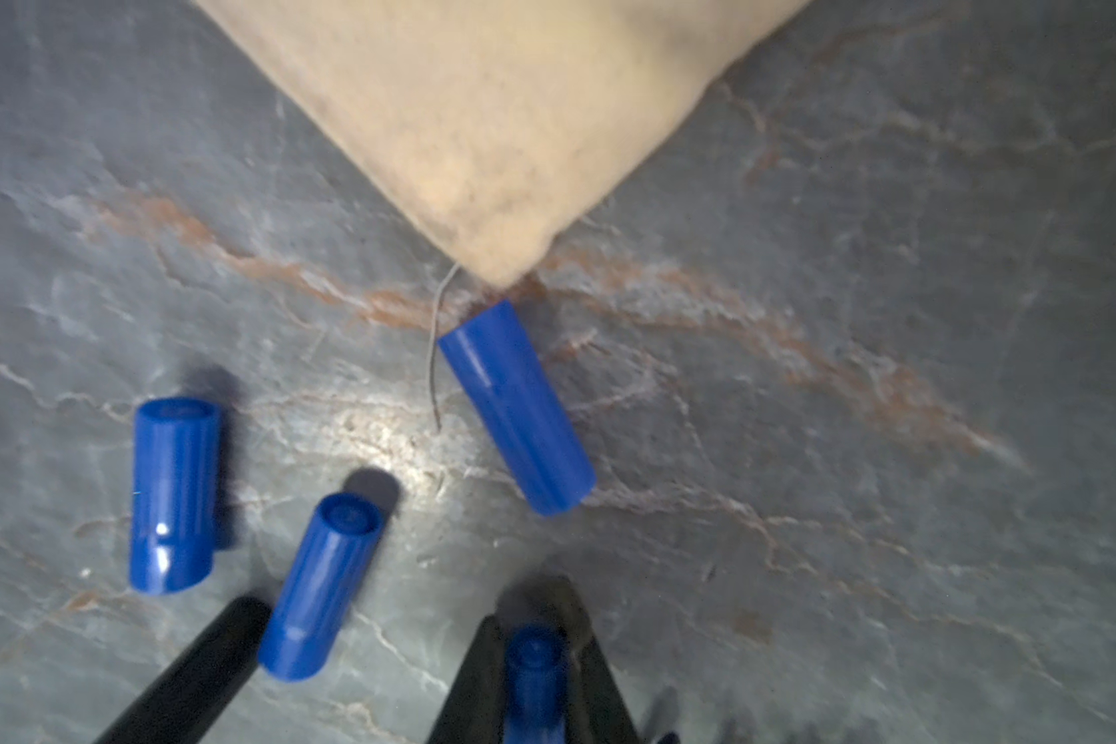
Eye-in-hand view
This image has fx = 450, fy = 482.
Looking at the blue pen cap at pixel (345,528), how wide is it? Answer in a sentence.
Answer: Measured across, the blue pen cap at pixel (345,528) comes to 0.012 meters.
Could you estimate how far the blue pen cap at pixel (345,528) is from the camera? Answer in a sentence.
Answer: The camera is separated from the blue pen cap at pixel (345,528) by 0.083 meters.
